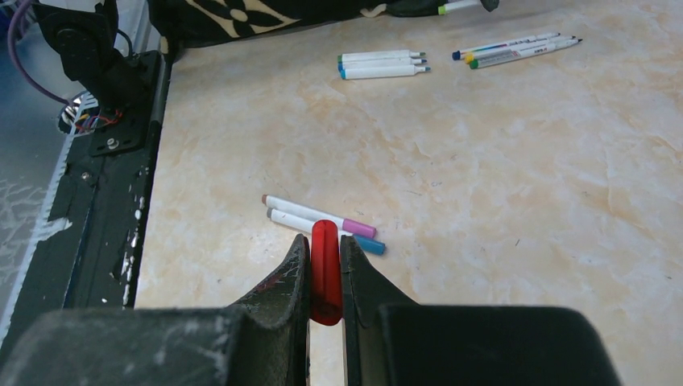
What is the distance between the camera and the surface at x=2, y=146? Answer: Around 0.475m.
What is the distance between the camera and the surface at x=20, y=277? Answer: Around 0.358m.
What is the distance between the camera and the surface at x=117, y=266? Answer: Around 0.353m.
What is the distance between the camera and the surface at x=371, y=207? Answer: Around 0.345m.
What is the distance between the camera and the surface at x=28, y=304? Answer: Around 0.340m.
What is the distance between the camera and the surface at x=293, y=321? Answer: Around 0.066m.
